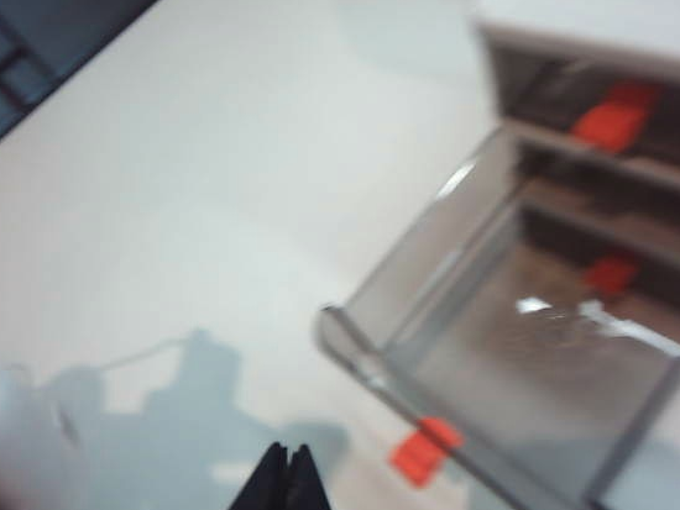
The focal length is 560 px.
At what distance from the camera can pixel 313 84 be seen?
0.506 meters

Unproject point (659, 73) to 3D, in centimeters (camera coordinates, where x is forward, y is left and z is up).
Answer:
(16.9, -9.6, 5.5)

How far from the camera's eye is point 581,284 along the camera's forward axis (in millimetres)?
302

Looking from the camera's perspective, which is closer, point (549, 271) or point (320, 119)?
point (549, 271)

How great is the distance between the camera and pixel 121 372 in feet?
1.304

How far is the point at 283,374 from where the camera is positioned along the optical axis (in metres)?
0.344

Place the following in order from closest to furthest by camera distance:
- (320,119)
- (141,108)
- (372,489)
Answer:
(372,489) → (320,119) → (141,108)

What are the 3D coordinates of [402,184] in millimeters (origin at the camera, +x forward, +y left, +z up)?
(394, -44, 50)

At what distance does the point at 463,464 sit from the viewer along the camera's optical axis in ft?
0.654

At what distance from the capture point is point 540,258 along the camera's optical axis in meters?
0.319

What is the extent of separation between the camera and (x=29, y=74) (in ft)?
8.094

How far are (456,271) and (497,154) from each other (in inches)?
3.72

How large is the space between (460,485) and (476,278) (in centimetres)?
11.5

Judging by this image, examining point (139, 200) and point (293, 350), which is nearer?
point (293, 350)

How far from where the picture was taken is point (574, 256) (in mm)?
295

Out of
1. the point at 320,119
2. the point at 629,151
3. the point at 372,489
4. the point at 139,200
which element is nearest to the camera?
the point at 629,151

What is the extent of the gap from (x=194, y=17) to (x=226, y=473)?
1.844 feet

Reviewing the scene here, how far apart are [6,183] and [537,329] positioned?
594mm

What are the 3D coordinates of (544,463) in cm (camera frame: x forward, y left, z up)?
(26.1, -9.5, -9.7)

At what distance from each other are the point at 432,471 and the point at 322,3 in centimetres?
51.0

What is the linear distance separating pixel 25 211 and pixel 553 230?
52.0cm

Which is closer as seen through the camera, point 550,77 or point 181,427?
point 550,77

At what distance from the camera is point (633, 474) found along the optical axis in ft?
0.804
